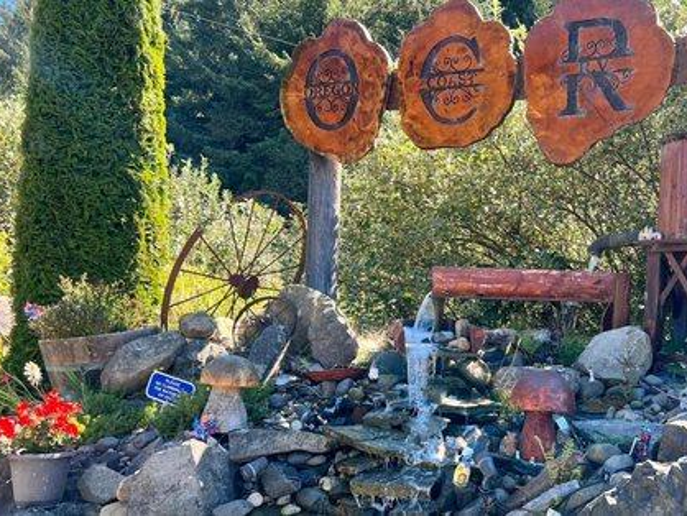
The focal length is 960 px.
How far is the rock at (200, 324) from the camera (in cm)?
691.6
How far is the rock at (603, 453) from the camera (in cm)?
489.8
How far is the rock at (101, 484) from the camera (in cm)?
568.4
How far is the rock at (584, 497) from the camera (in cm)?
458.2
